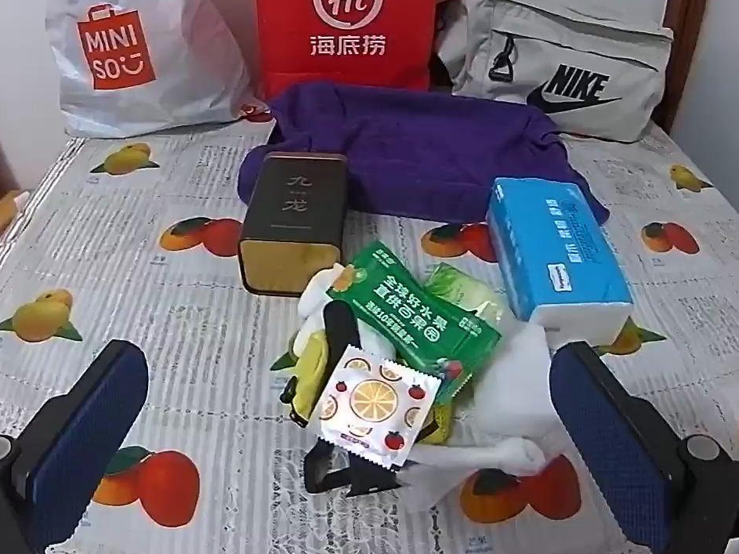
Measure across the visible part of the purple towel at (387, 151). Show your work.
Physical span ≈ 34.3 cm
Opposite edges: (268, 140), (574, 170)
Span in the image = sqrt((574 - 268)^2 + (170 - 140)^2) = 307 px
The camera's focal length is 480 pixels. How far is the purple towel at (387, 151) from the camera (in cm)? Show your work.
Distance = focal length * physical span / span in the image = 480 * 34.3 / 307 = 53.6 cm
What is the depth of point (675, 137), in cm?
77.5
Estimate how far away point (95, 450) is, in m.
0.08
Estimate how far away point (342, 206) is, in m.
0.39
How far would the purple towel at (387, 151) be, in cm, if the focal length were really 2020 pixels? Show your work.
Distance = focal length * physical span / span in the image = 2020 * 34.3 / 307 = 225.7 cm
